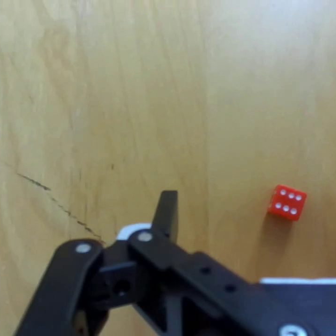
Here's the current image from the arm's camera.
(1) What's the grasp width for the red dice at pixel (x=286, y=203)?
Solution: 1.7 cm
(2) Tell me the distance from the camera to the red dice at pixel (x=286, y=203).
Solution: 17.3 cm
